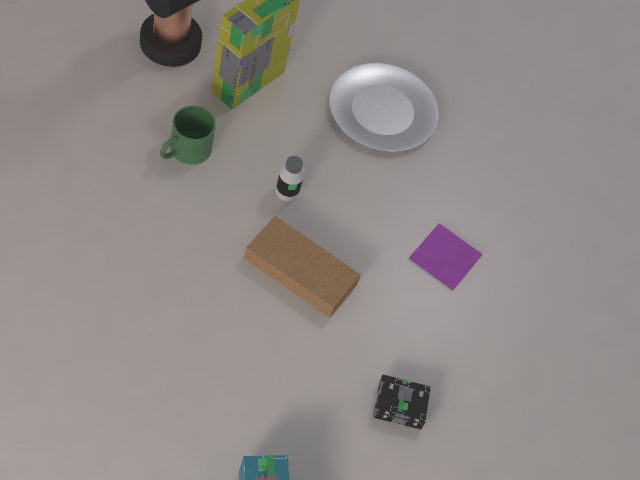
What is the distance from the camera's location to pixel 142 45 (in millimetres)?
2302

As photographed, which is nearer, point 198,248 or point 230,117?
point 198,248

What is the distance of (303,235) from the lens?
2115 mm

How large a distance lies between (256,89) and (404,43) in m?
0.343

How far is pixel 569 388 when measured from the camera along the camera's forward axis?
2.084m

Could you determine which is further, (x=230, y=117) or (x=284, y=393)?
(x=230, y=117)

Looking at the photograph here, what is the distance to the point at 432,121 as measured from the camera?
2328mm

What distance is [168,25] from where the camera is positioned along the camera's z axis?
2244 mm

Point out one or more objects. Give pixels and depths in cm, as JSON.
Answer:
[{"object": "box", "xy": [302, 266], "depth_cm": 208.1}, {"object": "mug", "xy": [190, 136], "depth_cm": 222.7}]

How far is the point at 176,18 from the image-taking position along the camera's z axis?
2.228m

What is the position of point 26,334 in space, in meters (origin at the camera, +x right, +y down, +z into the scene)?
(-0.480, 0.155, 1.970)

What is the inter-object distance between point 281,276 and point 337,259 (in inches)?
4.08

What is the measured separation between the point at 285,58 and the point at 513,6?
1.813ft

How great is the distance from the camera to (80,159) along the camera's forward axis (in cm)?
216.5

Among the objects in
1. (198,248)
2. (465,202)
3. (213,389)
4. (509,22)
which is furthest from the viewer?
(509,22)

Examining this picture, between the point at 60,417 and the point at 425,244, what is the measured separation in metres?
0.718

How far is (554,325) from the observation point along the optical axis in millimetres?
2146

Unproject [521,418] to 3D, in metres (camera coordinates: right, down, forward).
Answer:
(0.341, 0.302, 2.038)
